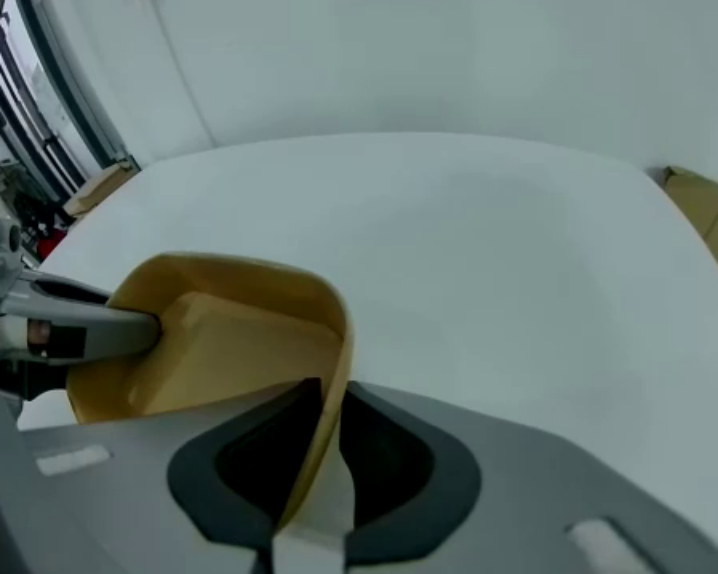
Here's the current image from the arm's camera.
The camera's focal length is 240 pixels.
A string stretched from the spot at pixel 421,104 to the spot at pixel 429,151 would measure 17 centimeters.
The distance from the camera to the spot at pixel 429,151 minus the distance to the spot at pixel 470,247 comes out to 10 centimeters.
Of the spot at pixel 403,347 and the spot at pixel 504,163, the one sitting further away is the spot at pixel 504,163.
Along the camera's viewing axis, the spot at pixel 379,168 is 26 centimeters out.
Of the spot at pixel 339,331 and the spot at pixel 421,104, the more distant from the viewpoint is the spot at pixel 421,104.
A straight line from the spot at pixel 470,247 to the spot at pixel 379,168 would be 15 centimeters long.
